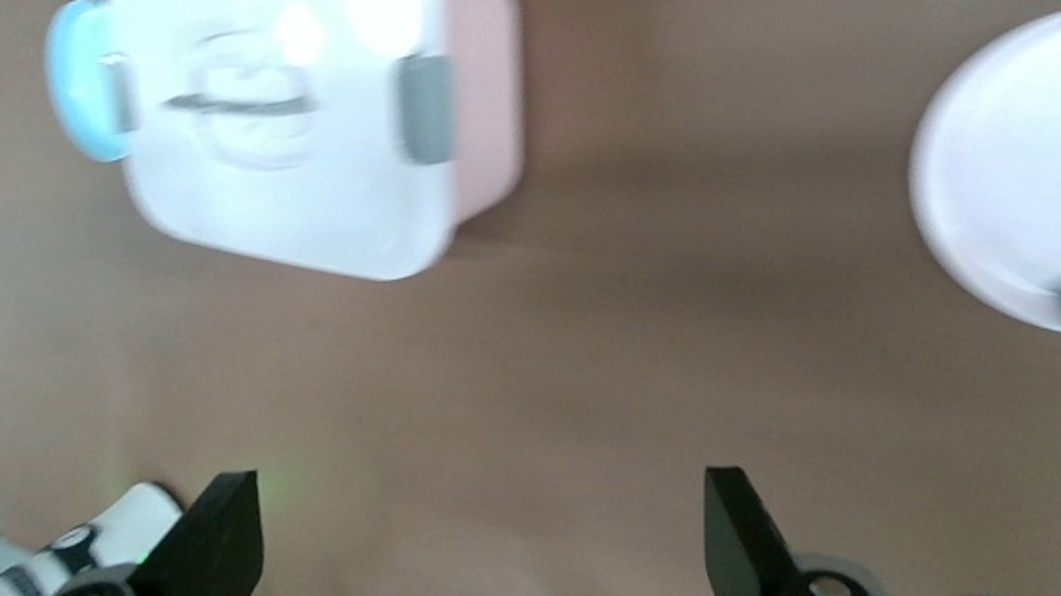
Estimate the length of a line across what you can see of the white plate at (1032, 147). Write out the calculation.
True size ≈ 17.3 cm
Edge pixels: (1031, 22), (1031, 323)
Size in pixels = 323 - 22 = 301 px
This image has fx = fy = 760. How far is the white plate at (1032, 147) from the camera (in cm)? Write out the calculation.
Distance from the camera = focal length · true size / size in pixels = 760 · 17.3 / 301 = 43.7 cm
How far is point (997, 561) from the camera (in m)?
0.494
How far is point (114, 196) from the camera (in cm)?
92.8
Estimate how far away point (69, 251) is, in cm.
101.4
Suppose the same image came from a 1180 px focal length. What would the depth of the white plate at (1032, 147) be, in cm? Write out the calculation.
Distance from the camera = focal length · true size / size in pixels = 1180 · 17.3 / 301 = 67.8 cm
